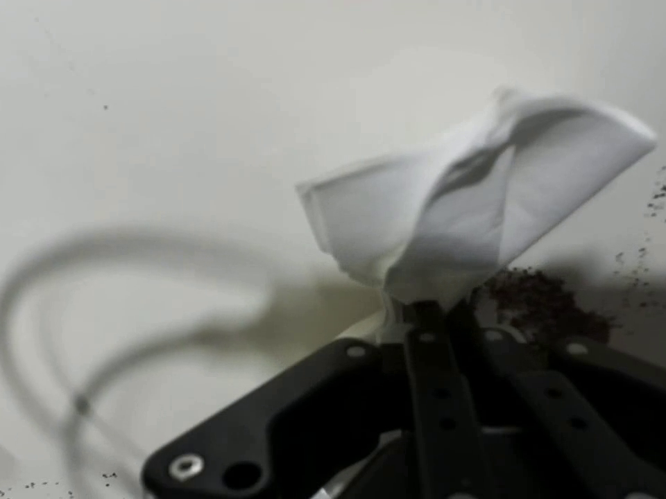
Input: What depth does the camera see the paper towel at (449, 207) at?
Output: It's about 136 millimeters away.
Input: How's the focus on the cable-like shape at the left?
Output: Soft and blurry.
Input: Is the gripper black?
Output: Yes, mostly black.
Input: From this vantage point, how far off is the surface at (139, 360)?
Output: About 181 millimeters from the camera.
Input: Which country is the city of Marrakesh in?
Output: Morocco
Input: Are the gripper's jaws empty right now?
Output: No, they're pinching a crumpled white sheet.
